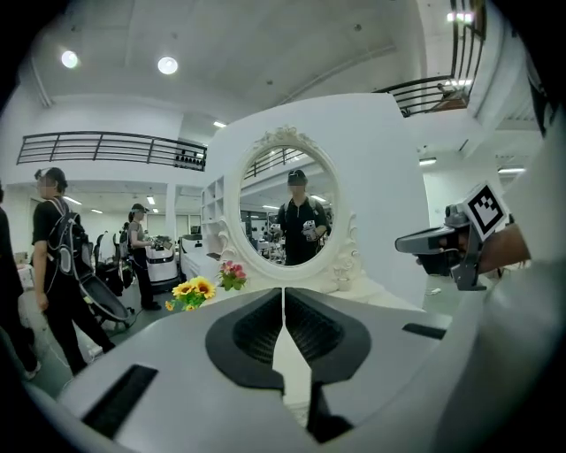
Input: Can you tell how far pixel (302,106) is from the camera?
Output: The camera is 1.092 meters from pixel (302,106).
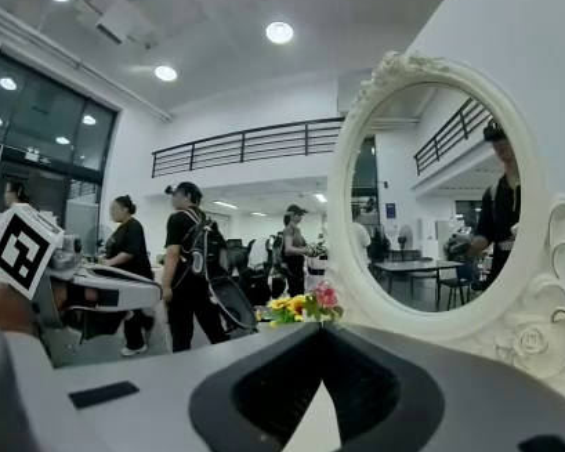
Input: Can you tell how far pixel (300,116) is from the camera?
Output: The camera is 4.182 meters from pixel (300,116).
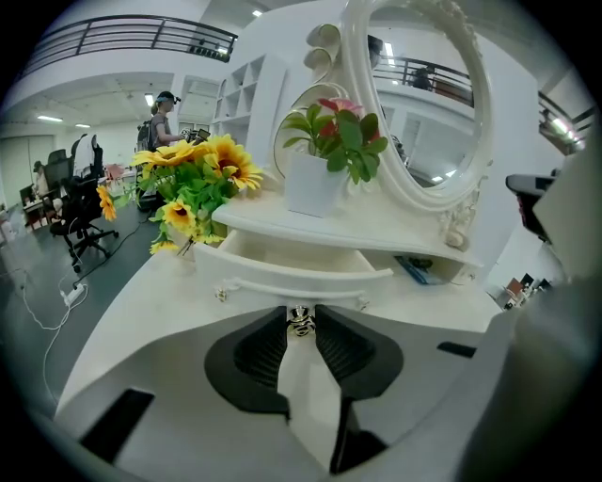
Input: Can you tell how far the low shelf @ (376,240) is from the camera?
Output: The camera is 0.161 meters from the low shelf @ (376,240).
